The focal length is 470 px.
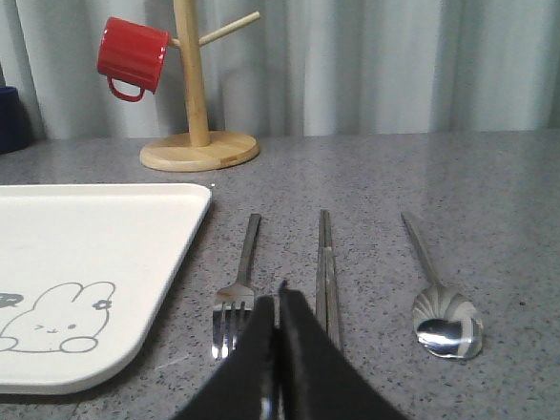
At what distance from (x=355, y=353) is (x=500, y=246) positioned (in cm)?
16.7

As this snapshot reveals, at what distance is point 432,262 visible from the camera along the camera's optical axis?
0.338 metres

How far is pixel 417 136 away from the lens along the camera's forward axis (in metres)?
0.642

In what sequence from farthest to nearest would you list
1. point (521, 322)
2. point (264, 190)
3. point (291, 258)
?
point (264, 190) → point (291, 258) → point (521, 322)

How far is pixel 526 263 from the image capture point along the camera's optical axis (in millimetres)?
330

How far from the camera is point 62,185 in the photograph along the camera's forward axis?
0.467m

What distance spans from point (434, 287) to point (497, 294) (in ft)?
0.138

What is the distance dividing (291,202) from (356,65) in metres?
0.281

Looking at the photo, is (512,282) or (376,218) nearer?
(512,282)

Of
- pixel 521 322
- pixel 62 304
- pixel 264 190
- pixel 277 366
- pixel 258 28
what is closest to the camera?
pixel 277 366

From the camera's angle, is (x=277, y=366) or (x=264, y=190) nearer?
(x=277, y=366)

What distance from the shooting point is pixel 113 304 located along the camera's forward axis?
297 millimetres

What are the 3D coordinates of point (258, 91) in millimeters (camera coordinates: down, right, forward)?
(-164, -30, 646)

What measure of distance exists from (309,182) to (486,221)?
0.173 metres

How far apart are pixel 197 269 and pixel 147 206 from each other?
130 mm

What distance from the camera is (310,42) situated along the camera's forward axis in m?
0.609

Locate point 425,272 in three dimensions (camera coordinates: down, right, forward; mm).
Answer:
(42, 99, 324)

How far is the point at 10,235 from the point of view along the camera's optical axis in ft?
1.277

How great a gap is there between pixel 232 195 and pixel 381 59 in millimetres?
302

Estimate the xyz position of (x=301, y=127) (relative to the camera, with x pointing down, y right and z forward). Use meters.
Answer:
(-0.118, 0.031, 0.669)

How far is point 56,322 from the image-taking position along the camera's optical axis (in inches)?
11.07

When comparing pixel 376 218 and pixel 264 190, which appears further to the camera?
pixel 264 190

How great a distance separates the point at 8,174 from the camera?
54.2cm
